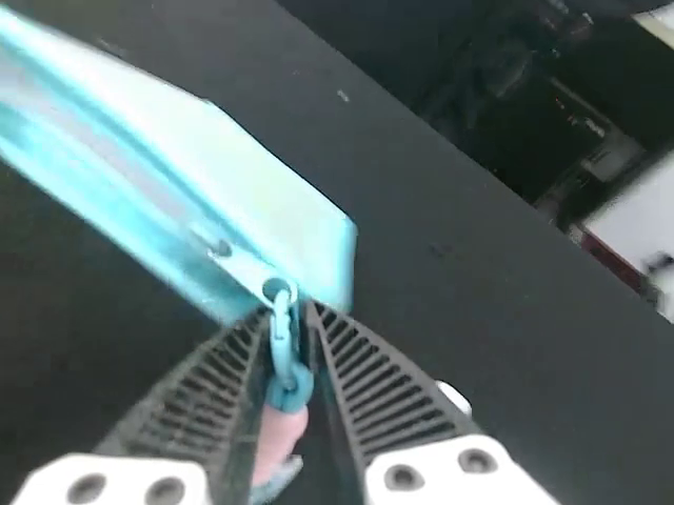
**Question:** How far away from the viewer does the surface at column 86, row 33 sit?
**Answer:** 35.7 centimetres from the camera.

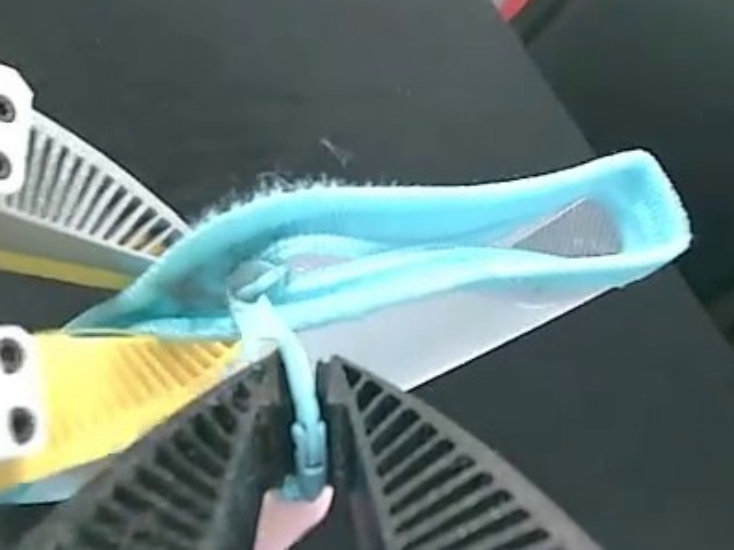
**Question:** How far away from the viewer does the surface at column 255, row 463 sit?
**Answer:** 11.3 centimetres from the camera.

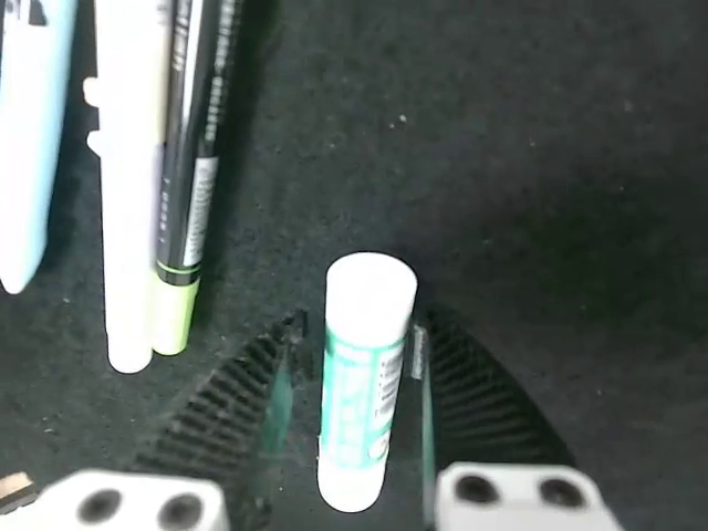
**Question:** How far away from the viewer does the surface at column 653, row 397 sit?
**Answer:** 13.7 centimetres from the camera.

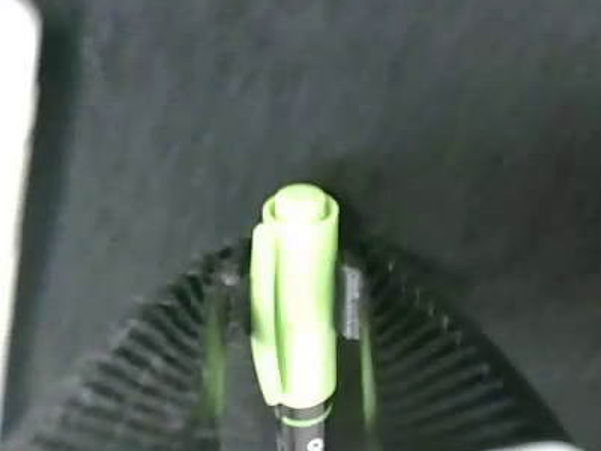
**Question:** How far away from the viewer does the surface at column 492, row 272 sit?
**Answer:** 12.8 centimetres from the camera.

